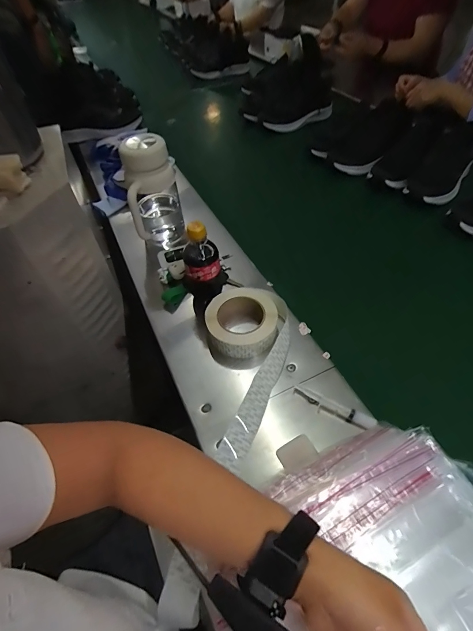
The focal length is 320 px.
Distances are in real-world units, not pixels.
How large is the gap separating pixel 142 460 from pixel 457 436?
0.759 m

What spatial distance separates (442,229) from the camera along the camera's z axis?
78.3 centimetres

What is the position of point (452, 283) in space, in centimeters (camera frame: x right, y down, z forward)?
(51.4, -7.6, 77.1)

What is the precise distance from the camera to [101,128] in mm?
1085

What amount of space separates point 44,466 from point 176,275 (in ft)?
1.491

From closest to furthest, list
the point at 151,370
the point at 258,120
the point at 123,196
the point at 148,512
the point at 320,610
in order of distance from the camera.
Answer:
the point at 320,610, the point at 148,512, the point at 123,196, the point at 151,370, the point at 258,120

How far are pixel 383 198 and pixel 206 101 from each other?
3.222ft

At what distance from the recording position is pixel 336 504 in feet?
1.160

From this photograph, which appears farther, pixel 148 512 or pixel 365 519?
pixel 365 519

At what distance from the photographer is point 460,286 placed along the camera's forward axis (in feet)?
2.488

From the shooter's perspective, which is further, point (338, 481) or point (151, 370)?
point (151, 370)

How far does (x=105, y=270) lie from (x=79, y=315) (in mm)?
116

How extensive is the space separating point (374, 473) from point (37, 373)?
667 mm

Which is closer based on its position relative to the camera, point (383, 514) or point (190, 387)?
point (383, 514)

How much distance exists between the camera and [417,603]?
29.5cm

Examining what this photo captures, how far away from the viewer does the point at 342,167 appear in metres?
0.891

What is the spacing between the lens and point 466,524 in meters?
0.330

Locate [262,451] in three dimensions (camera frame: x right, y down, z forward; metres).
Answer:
(0.035, 0.185, 0.440)

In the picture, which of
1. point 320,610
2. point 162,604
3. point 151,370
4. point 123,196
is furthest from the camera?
point 151,370

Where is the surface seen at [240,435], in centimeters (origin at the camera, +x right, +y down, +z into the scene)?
(0.6, 16.6, 45.0)

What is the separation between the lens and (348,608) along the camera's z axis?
0.239 m

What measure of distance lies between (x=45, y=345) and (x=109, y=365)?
0.211m

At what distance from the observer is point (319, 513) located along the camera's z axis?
0.349m
